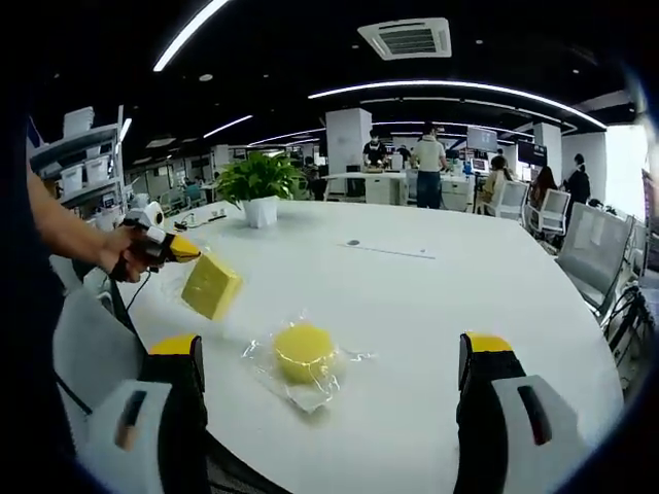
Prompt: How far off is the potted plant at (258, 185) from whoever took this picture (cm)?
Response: 80.7 cm

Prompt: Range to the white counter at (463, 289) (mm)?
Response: 385 mm

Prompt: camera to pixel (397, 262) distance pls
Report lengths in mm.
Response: 523 mm

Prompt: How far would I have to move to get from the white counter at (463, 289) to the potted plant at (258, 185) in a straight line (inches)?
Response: 30.5 in

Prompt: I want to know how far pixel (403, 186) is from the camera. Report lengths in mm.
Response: 3296 mm

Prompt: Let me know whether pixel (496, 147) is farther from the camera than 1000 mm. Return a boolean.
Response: true

